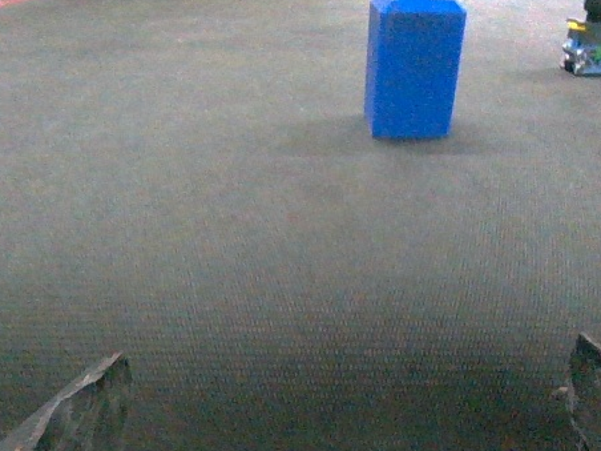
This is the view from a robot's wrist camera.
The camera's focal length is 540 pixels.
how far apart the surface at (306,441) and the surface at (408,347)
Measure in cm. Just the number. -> 5.0
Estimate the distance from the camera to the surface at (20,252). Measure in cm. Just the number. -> 21.8
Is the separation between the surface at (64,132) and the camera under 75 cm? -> yes
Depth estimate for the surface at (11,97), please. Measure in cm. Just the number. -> 40.9
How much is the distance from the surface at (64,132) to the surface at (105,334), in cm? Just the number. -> 19.3
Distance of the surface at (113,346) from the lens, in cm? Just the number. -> 18.9
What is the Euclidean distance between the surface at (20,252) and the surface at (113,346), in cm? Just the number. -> 6.5
